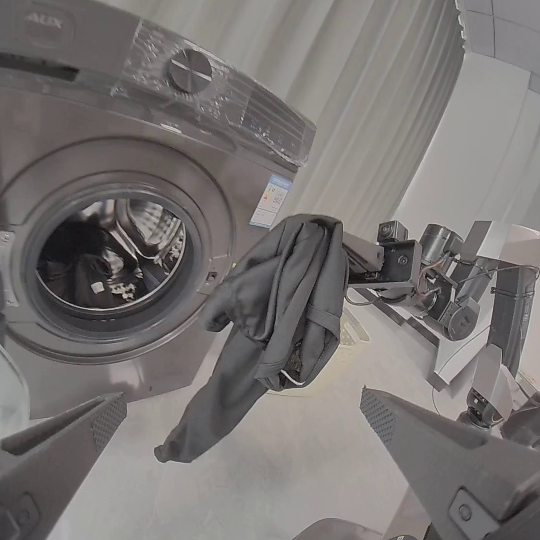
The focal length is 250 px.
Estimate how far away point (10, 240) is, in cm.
26.7
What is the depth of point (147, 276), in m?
0.705
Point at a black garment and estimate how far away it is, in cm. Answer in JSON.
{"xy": [281, 296], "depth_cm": 21.6}
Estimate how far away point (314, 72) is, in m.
0.828
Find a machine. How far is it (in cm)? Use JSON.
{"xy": [121, 165], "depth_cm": 30.8}
